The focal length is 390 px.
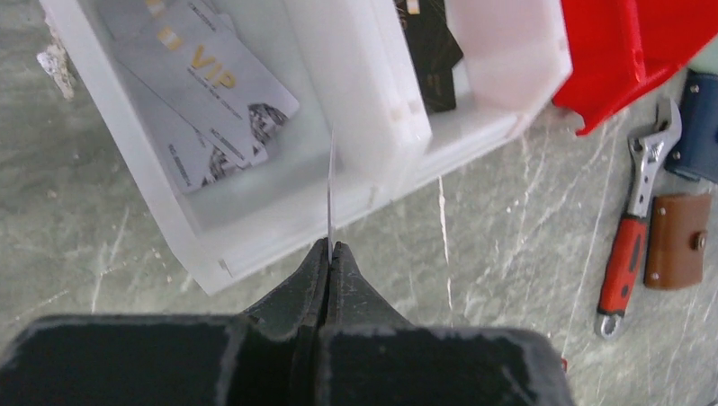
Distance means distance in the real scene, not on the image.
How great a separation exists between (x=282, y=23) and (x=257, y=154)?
0.08 m

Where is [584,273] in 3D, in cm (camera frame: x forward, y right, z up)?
(39.5, 22.8, -7.1)

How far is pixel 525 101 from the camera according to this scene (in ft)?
0.86

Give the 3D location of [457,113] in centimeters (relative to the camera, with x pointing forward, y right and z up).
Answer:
(28.4, 7.1, 6.5)

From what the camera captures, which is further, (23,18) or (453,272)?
(453,272)

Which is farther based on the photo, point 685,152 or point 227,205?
point 685,152

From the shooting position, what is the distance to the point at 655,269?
43.1 cm

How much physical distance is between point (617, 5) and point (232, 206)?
0.28 meters

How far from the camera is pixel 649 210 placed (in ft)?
1.40

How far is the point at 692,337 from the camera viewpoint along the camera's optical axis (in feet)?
1.68

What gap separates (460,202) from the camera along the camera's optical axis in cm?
31.3

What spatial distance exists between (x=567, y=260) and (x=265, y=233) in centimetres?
30.8

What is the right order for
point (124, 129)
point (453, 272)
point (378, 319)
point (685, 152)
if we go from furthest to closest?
point (685, 152)
point (453, 272)
point (124, 129)
point (378, 319)

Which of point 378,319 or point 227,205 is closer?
point 378,319

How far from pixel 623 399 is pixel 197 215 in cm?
52.1

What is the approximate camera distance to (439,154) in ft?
0.80

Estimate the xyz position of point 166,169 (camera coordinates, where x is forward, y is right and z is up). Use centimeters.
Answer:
(21.1, -10.6, 1.9)

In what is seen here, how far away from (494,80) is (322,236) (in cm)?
16.6

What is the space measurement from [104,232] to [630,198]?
1.523ft

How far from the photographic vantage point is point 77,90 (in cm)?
19.4

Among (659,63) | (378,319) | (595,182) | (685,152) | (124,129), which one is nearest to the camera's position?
(378,319)

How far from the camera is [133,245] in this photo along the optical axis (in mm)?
215

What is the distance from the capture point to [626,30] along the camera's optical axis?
0.845 ft
